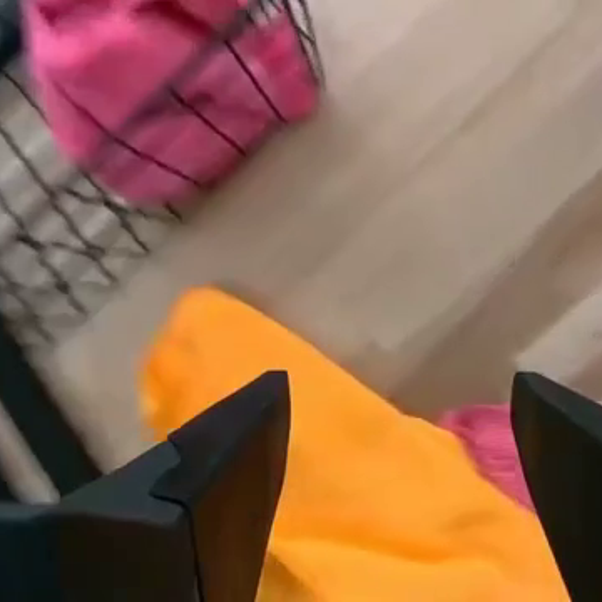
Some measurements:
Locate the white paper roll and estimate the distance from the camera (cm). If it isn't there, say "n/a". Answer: n/a
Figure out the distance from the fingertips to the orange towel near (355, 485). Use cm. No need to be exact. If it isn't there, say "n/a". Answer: Around 17cm
